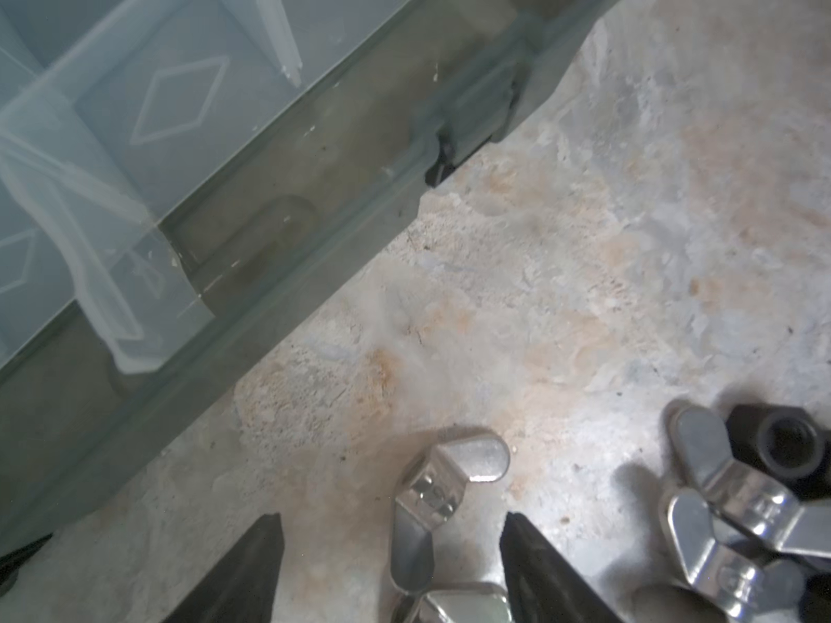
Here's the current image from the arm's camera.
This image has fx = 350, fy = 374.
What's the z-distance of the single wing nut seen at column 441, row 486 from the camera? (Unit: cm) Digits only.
11.2
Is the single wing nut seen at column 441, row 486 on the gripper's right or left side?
right
